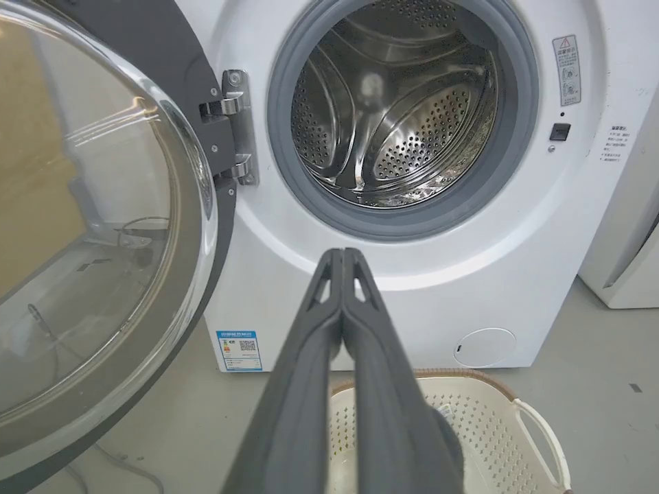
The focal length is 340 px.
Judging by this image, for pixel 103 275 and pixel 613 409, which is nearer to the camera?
pixel 103 275

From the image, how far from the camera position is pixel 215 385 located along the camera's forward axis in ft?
2.17

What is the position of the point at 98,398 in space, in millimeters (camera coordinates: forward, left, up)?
(292, 197, -130)

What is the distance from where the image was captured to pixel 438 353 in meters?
0.61

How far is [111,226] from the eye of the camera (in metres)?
0.30

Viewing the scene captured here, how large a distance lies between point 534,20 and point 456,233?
279 mm

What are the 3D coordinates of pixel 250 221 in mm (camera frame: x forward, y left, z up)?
(476, 111, 36)

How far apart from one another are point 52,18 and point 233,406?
60.0 centimetres

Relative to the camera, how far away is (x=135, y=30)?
25.7cm

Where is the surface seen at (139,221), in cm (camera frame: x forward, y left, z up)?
(31.2, 17.3, 2.3)

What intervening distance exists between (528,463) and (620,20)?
536 millimetres

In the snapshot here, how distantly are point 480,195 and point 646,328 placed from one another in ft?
2.19

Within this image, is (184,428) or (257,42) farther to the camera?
(184,428)

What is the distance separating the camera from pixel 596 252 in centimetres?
80.8

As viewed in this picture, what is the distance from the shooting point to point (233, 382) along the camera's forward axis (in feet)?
2.17

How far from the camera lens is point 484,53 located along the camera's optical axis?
39.2 centimetres

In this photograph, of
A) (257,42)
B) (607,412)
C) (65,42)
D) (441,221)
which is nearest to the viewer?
(65,42)

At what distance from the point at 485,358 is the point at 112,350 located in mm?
589

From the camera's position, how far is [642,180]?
26.07 inches

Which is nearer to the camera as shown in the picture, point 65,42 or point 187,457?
point 65,42

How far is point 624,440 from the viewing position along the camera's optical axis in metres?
0.53

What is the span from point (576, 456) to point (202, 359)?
71.0 cm

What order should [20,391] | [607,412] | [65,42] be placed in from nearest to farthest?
1. [65,42]
2. [20,391]
3. [607,412]
